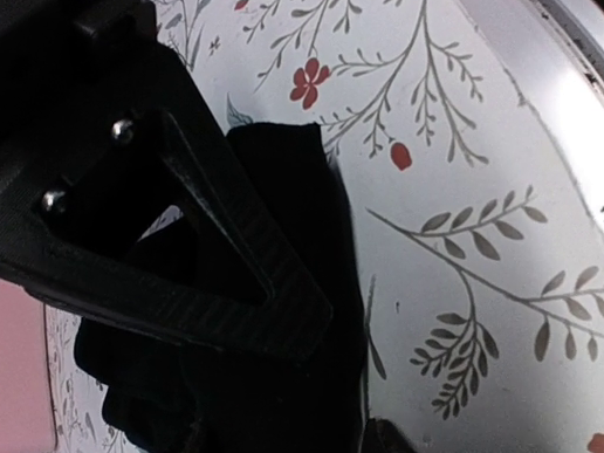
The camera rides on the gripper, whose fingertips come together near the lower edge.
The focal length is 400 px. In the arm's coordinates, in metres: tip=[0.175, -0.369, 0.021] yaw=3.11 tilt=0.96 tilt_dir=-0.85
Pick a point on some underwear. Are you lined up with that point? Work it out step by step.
Underwear: at (286, 185)
Going straight down, the gripper lands at: (289, 438)
Error right in the picture: about 0.001 m
Error up in the picture: about 0.066 m
Picture right, in the arm's axes = (cos(yaw), sin(yaw)) = (cos(3.11), sin(3.11)) = (-1.000, 0.032)
Picture up, in the arm's axes = (-sin(yaw), cos(yaw)) = (-0.032, -1.000)
Move = error right * picture right + error up * picture up = 0.001 * (-1.000, 0.032) + 0.066 * (-0.032, -1.000) = (-0.003, -0.066) m
Target = tip + move = (0.175, -0.369) + (-0.003, -0.066) = (0.172, -0.435) m
Distance to move = sqrt((-0.003)^2 + (-0.066)^2) = 0.066 m
Lined up (within 0.02 m)? 0.066 >= 0.02, so no
